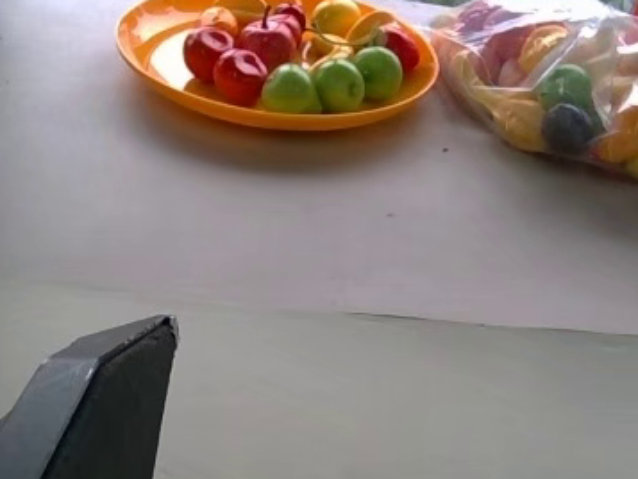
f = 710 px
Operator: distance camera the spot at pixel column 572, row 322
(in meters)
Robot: approx. 0.288 meters
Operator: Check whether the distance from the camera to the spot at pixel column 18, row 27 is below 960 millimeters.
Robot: yes
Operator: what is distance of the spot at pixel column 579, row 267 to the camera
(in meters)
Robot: approx. 0.322 meters
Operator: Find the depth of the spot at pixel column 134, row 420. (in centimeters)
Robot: approx. 8.4 centimeters
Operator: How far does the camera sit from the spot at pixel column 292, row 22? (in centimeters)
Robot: approx. 45.6 centimeters
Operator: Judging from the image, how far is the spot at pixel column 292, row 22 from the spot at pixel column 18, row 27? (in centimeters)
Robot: approx. 17.5 centimeters
